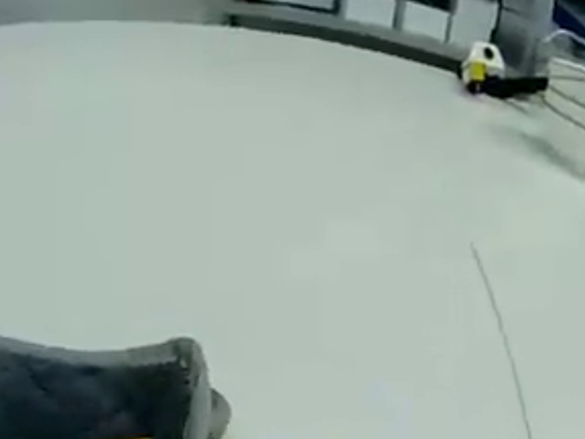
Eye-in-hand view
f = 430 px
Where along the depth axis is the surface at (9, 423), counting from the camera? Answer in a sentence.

It's roughly 92 mm from the lens.

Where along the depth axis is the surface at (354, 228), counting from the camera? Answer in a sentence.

It's roughly 246 mm from the lens.

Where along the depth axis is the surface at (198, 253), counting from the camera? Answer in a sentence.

It's roughly 201 mm from the lens.

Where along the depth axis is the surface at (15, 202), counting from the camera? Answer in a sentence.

It's roughly 207 mm from the lens.

